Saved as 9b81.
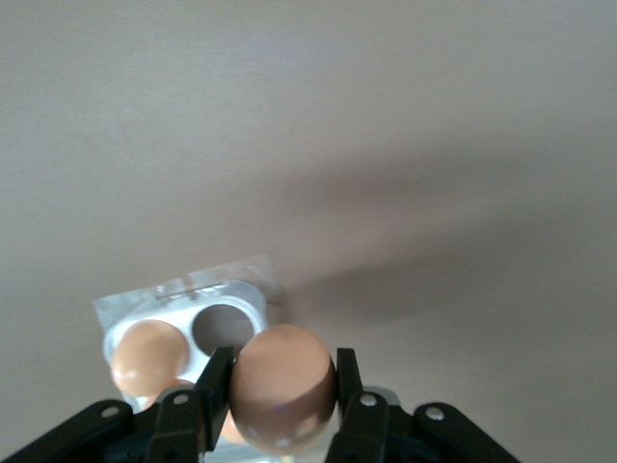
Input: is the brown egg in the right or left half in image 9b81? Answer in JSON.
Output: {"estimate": "left"}
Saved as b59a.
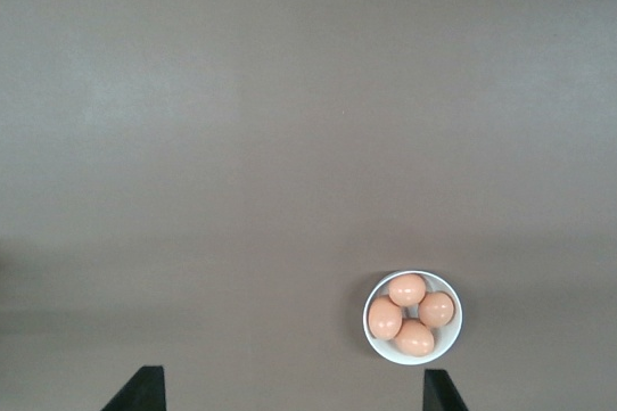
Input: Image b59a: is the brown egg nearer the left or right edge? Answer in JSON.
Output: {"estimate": "right"}
